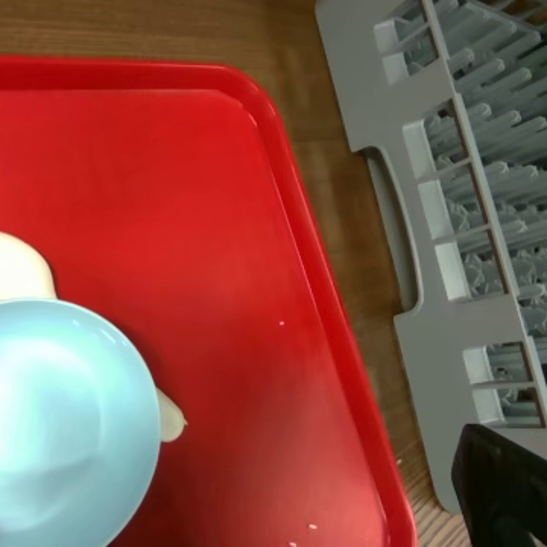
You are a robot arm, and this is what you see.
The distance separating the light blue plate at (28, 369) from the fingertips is 0.184 m.
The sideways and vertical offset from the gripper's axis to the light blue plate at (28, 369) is 0.097 m left and 0.082 m down.
